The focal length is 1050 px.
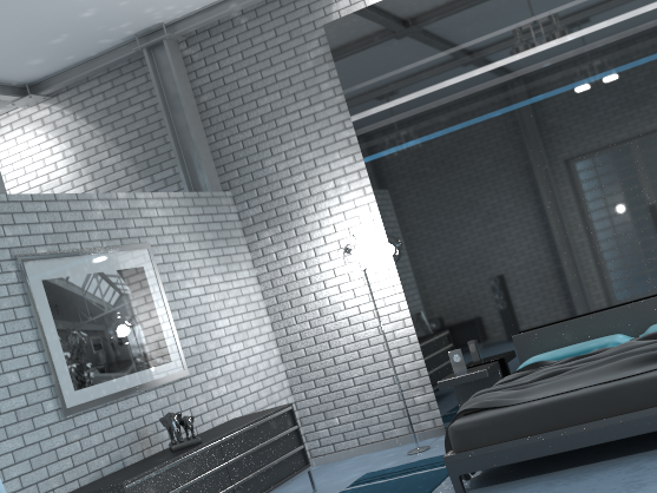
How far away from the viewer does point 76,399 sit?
641cm

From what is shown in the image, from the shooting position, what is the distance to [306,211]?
8.92 metres

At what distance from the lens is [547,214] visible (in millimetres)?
7993

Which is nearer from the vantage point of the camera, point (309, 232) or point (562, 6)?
point (562, 6)

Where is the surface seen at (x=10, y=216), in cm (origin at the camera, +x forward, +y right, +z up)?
(641, -193, 18)

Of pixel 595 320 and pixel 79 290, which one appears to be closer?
pixel 79 290

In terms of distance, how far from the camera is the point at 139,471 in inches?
237

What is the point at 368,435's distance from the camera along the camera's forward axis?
8809 mm

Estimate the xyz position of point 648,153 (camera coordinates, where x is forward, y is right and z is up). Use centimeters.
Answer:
(769, 236, 68)

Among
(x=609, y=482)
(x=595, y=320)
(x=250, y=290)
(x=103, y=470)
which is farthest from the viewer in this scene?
(x=250, y=290)

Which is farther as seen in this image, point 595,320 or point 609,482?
point 595,320

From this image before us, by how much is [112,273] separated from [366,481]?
2297 millimetres

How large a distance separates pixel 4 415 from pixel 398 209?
3.73 m

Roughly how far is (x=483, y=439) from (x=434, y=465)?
1398 millimetres

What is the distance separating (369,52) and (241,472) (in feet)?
11.7

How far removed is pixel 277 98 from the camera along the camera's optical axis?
8.96 metres

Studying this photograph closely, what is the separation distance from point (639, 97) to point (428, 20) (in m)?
1.75

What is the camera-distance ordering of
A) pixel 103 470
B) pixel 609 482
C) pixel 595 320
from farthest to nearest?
pixel 595 320 > pixel 103 470 > pixel 609 482

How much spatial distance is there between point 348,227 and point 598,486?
399cm

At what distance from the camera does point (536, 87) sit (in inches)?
314

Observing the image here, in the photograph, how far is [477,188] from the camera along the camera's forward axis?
8186mm

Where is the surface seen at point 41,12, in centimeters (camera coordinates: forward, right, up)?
(794, -213, 174)

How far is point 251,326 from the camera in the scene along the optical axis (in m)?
8.77
